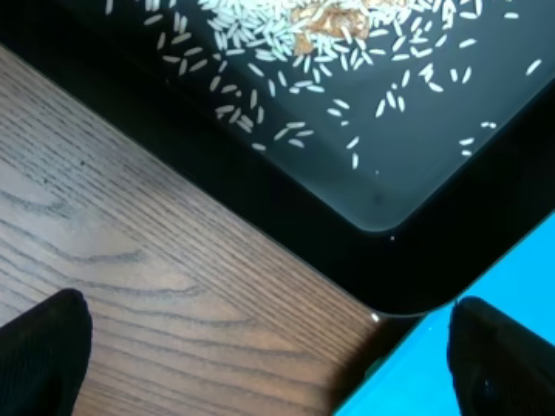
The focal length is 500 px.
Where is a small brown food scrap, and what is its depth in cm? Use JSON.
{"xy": [337, 19], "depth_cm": 18.0}
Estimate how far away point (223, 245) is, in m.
0.217
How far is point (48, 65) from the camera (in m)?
0.151
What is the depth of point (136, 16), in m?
0.177
